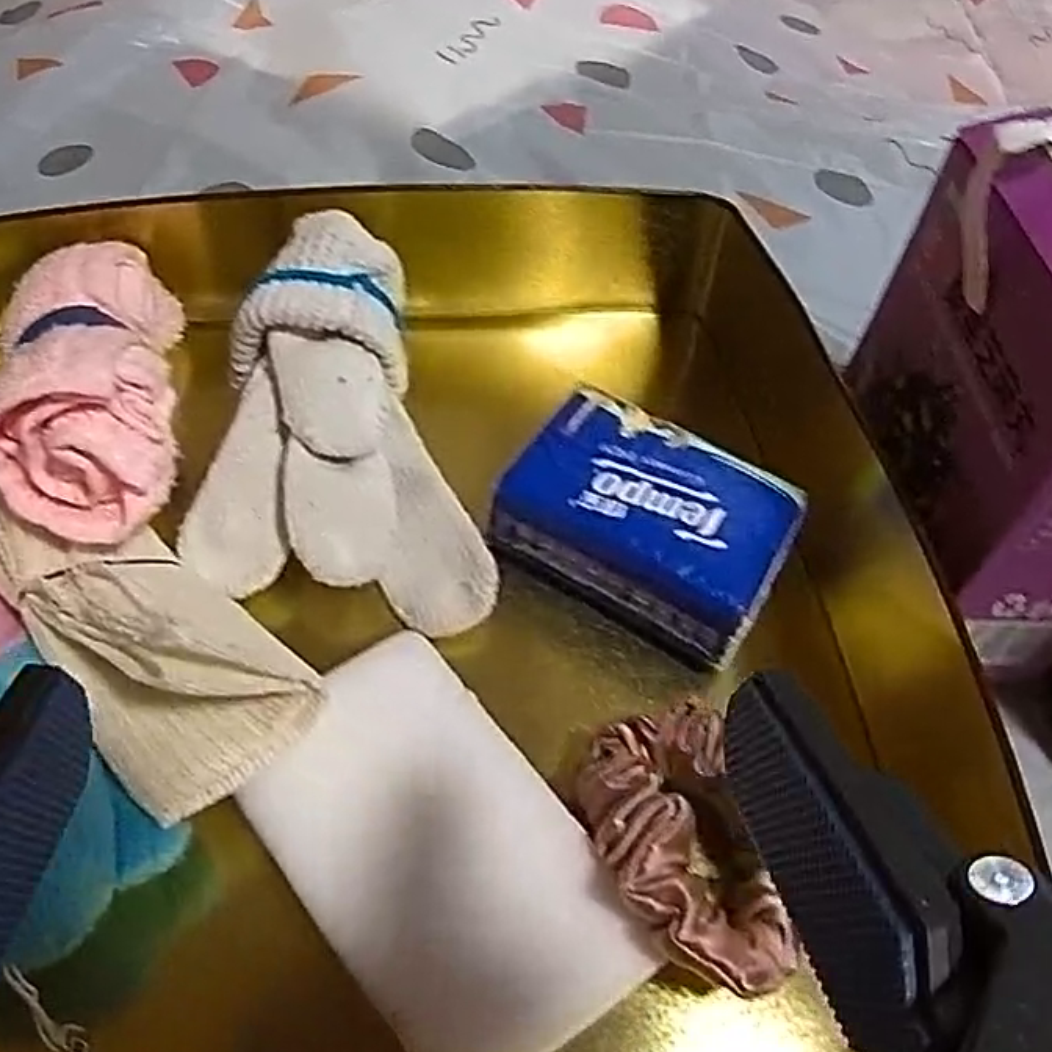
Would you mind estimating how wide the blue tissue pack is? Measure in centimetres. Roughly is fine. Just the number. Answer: 7
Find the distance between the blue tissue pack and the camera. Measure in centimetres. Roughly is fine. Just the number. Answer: 24
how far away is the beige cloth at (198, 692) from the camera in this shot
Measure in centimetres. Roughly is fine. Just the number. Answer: 18
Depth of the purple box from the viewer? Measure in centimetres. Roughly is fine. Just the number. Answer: 18
